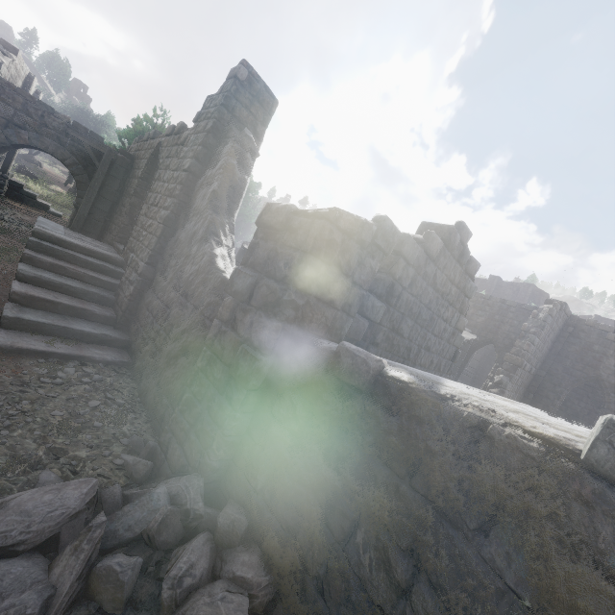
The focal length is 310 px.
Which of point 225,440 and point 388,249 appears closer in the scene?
point 225,440

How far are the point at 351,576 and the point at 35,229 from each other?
1085 cm

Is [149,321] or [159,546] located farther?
[149,321]

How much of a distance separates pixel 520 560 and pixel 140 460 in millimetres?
4488

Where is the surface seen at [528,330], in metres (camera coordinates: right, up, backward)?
(10.58, -1.08, -14.75)

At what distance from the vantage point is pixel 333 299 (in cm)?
410

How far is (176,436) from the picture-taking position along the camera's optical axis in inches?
174

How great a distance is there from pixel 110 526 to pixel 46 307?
5.73 m

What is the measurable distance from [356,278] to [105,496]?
158 inches

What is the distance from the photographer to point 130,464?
440 cm

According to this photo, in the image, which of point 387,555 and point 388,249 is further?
point 388,249

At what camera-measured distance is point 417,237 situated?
5.75m

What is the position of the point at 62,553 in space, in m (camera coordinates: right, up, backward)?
(-2.18, -2.19, -2.74)

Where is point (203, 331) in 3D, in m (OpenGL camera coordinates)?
(-1.78, -0.40, -5.26)

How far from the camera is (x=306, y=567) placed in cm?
294

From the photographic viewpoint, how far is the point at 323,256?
370 centimetres

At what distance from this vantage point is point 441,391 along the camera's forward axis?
2713 mm

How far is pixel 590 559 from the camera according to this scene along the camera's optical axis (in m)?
1.81

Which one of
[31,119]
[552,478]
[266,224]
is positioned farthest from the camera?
[31,119]

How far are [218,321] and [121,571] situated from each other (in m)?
2.78

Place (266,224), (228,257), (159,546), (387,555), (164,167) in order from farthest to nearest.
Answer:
1. (164,167)
2. (228,257)
3. (266,224)
4. (159,546)
5. (387,555)

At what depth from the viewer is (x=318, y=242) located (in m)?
3.57

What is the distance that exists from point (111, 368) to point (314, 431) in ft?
18.4
